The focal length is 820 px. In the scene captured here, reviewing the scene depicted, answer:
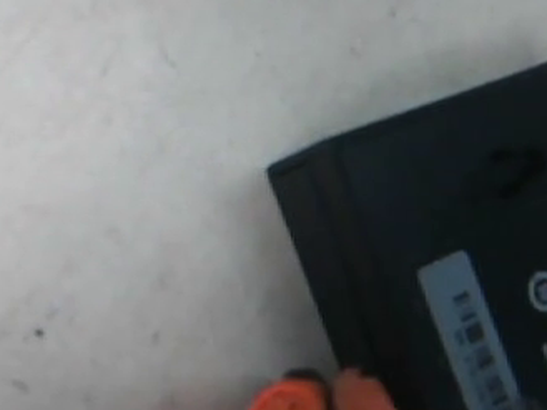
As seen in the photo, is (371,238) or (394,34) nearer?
(371,238)

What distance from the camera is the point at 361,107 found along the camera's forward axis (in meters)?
0.137

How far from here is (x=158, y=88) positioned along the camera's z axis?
12.4cm

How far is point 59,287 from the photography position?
115mm

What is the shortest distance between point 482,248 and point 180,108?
50 mm

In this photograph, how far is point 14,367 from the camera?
0.112m

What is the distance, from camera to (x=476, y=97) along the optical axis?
11.5 cm

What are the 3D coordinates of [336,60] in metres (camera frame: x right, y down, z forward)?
(0.011, -0.024, 0.136)

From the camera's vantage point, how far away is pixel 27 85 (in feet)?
0.385

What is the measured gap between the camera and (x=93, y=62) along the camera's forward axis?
0.398 feet

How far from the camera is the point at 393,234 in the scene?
0.354 feet

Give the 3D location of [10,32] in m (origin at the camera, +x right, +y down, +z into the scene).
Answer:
(-0.036, -0.024, 0.118)

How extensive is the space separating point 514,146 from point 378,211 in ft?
0.081

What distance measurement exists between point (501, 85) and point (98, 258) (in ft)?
0.206

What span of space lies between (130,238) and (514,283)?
55mm

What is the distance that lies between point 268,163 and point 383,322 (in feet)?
0.110

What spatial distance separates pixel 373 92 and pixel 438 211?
3.5 centimetres

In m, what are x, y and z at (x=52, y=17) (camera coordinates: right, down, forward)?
(-0.031, -0.027, 0.120)

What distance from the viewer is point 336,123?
5.30 inches
